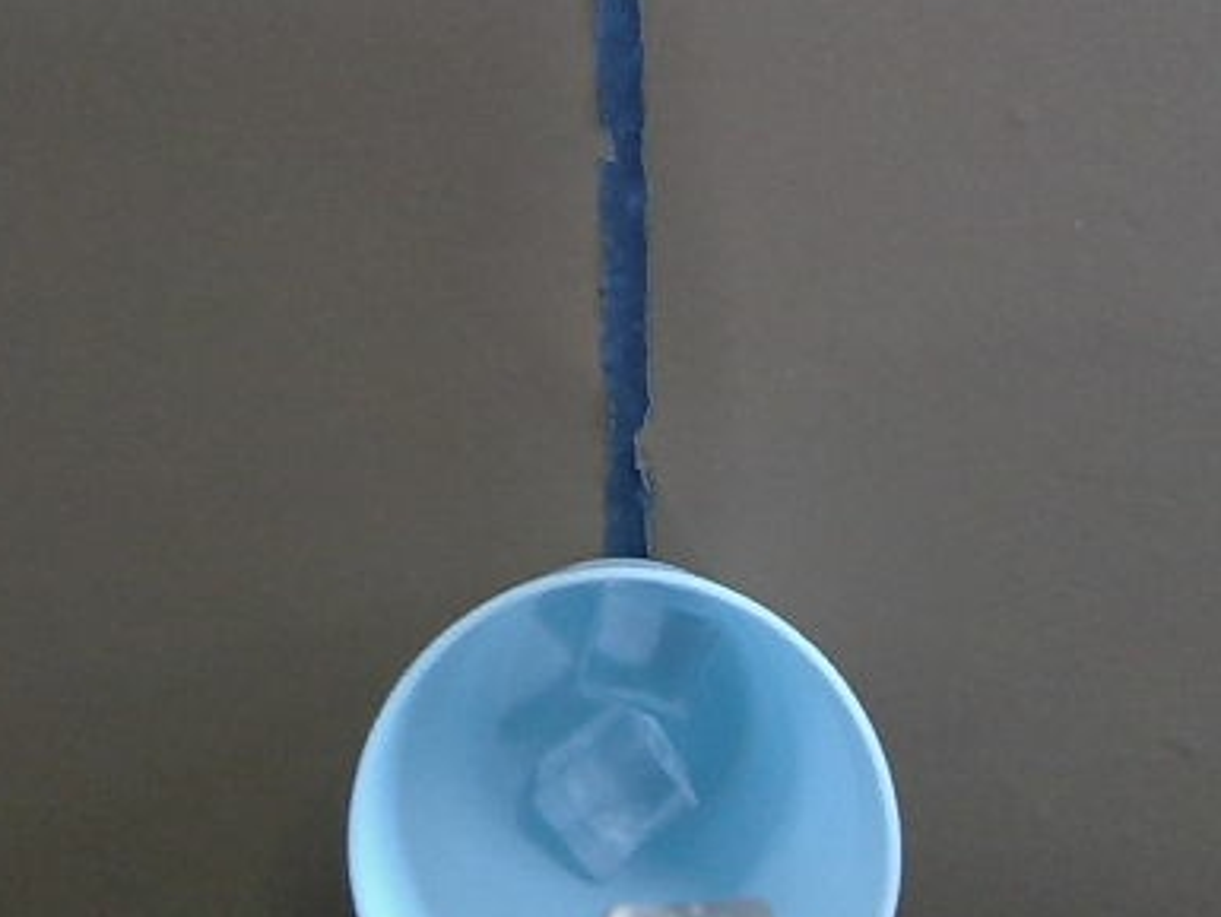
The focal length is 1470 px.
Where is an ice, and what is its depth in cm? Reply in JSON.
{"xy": [613, 785], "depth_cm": 27.7}
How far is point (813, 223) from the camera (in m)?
0.290
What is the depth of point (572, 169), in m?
0.292
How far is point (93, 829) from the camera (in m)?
0.289
